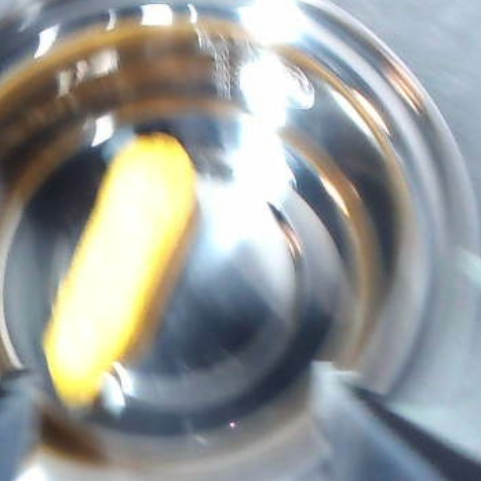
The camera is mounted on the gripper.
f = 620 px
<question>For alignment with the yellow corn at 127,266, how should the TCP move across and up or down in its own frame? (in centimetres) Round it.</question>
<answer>3 cm left, then 3 cm down.</answer>
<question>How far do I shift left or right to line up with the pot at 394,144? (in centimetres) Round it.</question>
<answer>9 cm right.</answer>
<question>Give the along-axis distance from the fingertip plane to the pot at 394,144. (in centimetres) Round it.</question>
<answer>16 cm.</answer>
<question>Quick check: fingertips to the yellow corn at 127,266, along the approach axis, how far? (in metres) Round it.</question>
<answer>0.15 m.</answer>
